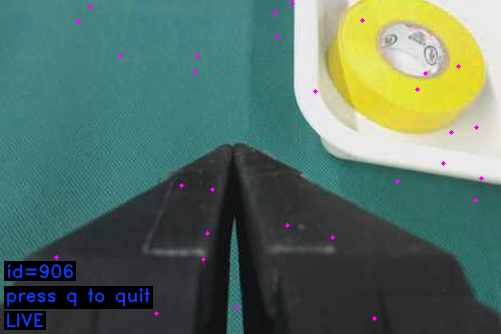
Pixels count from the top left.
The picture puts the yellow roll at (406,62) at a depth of 33.8 centimeters.
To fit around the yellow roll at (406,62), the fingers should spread 7.0 centimeters.
